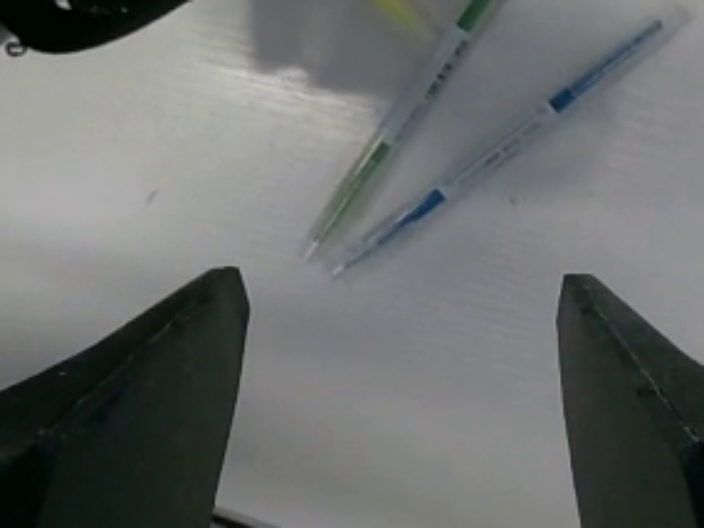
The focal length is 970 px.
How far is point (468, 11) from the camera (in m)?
0.339
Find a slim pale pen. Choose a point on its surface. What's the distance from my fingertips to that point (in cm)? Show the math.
Where the fingertips would meet: pixel (396, 295), depth ≈ 14.9 cm
Slim pale pen: pixel (470, 176), depth ≈ 33.5 cm
Ahead = object depth - fingertip depth = 33.5 - 14.9 = 18.6 cm
Right of the fingertips ≈ 1.8 cm
Down from the fingertips ≈ -1.7 cm
Total distance = sqrt(ahead^2 + right^2 + down^2) = sqrt(18.6^2 + 1.8^2 + (-1.7)^2) = 18.8 cm
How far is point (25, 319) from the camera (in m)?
0.398
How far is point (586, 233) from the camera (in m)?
0.324
